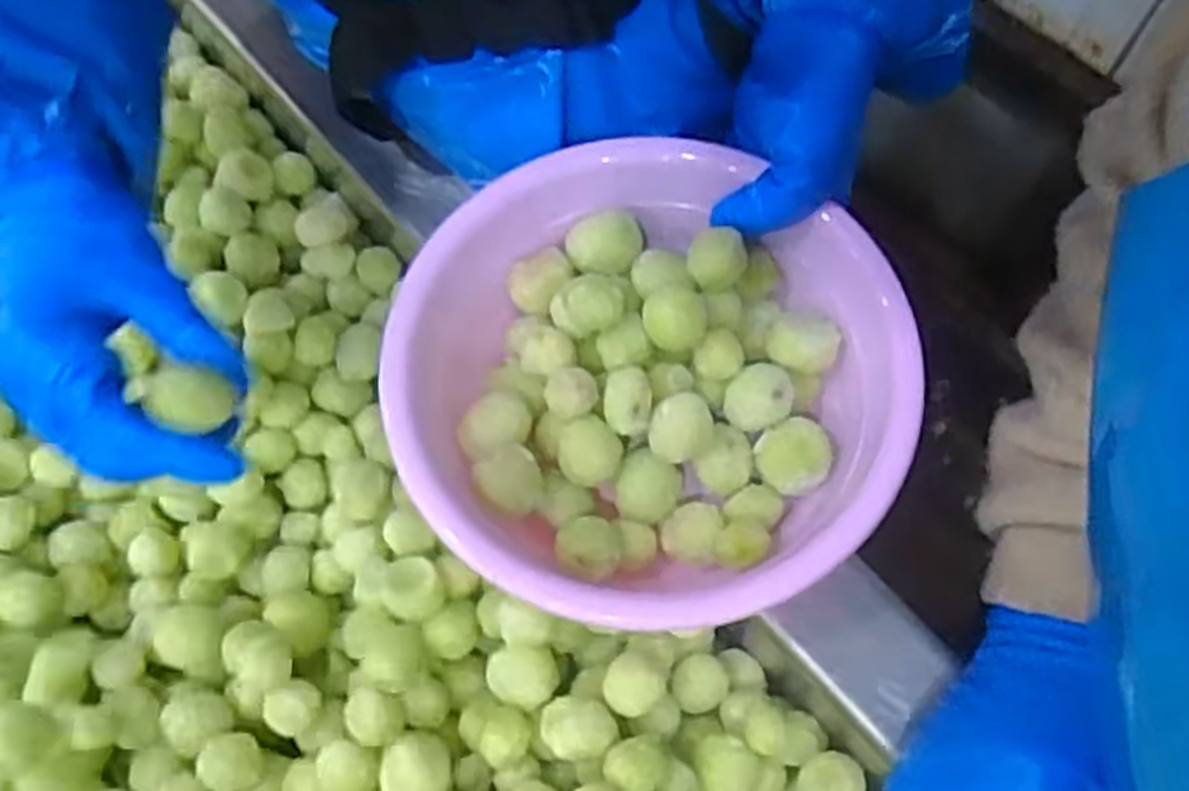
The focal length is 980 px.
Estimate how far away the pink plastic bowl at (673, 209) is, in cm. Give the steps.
Edges: (378, 386), (925, 386)
True span: about 23.4 cm
Span in the image = 925 - 378 = 547 px
Distance = focal length * true span / span in the image = 980 * 23.4 / 547 = 41.9 cm
